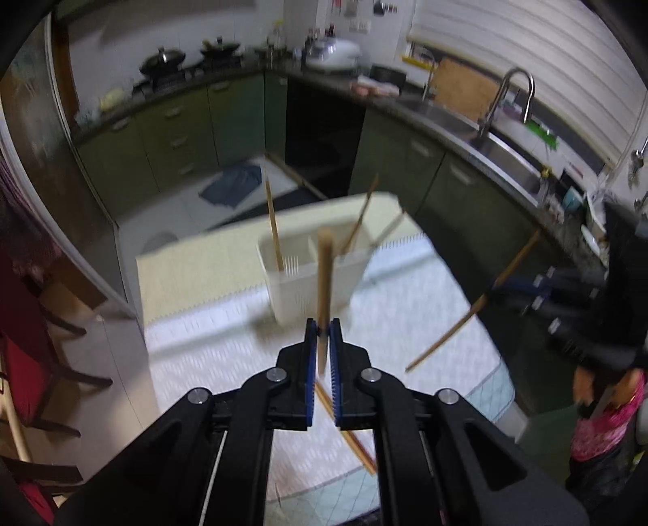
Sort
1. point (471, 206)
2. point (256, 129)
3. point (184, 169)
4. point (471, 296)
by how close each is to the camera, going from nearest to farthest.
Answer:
1. point (471, 206)
2. point (471, 296)
3. point (184, 169)
4. point (256, 129)

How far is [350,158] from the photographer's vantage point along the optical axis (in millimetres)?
1156

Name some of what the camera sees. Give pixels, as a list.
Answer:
- single wooden chopstick (324, 275)

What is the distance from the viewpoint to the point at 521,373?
0.829 metres

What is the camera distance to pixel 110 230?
120.2cm

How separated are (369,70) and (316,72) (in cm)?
33.7

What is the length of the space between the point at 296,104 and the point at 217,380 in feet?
4.659

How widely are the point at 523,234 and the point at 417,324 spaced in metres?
0.597

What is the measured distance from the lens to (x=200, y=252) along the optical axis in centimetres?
46.2

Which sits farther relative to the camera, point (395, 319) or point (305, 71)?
point (305, 71)

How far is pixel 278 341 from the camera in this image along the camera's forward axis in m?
0.382

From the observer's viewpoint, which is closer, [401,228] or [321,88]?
[401,228]

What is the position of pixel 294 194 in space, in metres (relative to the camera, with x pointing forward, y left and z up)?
(1.629, 0.181, 0.488)

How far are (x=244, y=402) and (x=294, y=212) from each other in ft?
1.674

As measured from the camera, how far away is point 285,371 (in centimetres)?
7.9

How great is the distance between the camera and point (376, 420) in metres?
0.062

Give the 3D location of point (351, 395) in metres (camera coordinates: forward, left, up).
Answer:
(0.071, -0.010, -0.041)

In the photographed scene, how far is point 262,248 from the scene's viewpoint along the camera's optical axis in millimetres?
293
